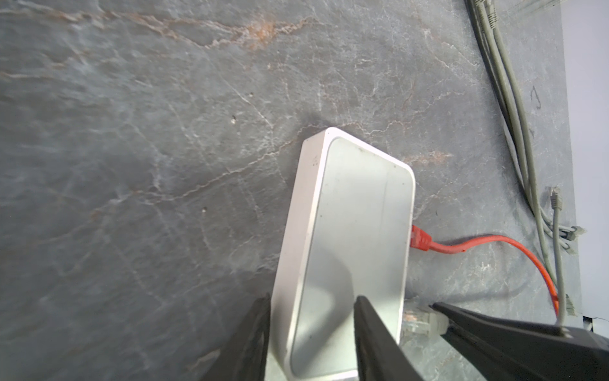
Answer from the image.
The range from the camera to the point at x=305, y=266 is 9 centimeters.
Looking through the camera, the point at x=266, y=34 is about 11 centimeters away.
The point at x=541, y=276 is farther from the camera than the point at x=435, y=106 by 12 centimeters.
